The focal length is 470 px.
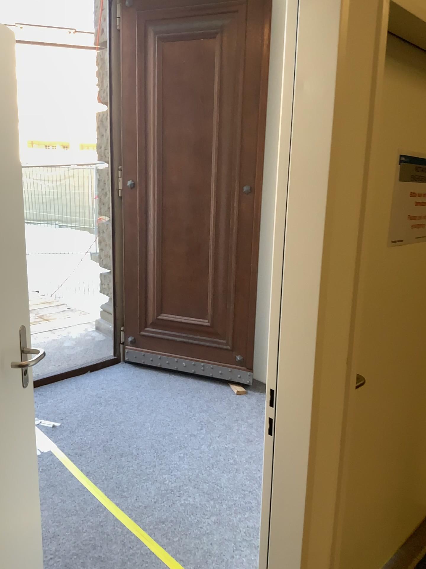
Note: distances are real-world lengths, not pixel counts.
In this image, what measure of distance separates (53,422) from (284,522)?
2.20m

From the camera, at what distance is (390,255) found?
155 centimetres

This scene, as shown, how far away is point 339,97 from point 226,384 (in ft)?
9.62

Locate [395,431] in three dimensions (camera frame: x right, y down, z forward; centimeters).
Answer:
(72, 60, 185)

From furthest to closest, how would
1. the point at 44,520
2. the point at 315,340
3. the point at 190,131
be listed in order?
the point at 190,131
the point at 44,520
the point at 315,340

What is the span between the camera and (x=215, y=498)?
7.79 feet

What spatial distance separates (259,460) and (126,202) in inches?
87.7

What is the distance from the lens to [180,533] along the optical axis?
213 cm

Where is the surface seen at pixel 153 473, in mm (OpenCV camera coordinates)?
(-320, 1057, 2561)

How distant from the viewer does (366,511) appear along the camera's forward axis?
5.91 ft

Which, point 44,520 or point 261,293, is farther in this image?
point 261,293

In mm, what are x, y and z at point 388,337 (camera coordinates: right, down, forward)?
(617, 208, 1652)

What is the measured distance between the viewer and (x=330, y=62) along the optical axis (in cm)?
98

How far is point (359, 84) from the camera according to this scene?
1.07 meters

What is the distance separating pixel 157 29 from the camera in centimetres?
337

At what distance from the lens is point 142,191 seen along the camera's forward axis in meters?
3.69

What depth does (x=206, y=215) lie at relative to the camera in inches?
138

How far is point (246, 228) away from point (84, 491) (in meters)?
1.97

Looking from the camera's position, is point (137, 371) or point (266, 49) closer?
point (266, 49)

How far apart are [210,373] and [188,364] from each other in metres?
0.20

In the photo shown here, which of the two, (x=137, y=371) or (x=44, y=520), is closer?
(x=44, y=520)

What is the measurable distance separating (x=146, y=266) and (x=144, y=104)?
1.23m

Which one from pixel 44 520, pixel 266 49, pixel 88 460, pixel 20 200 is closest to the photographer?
pixel 20 200
